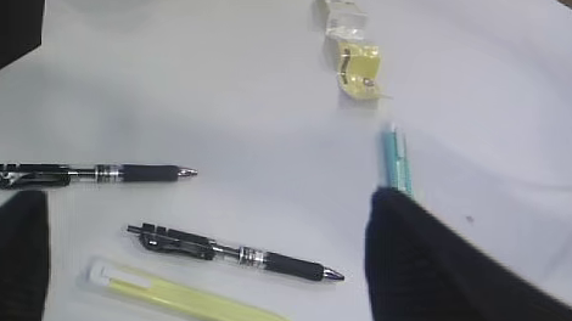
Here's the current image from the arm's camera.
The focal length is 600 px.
The approach-axis offset between the TCP and the black pen at <6, 175> is 0.231 m.
Relative to my fingers, the black pen at <6, 175> is on my left.
